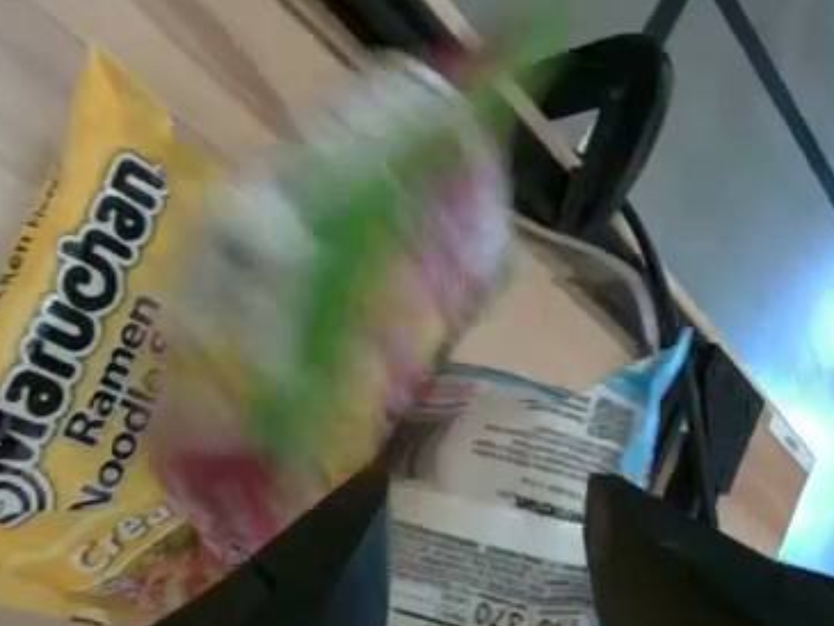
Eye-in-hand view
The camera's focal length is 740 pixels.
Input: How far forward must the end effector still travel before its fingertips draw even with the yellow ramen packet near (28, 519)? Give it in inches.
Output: Close to 2.0 in.
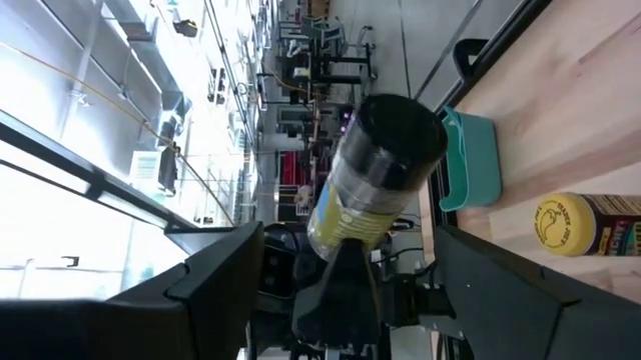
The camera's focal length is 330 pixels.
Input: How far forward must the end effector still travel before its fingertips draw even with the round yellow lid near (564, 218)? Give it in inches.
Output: Close to 4.8 in.
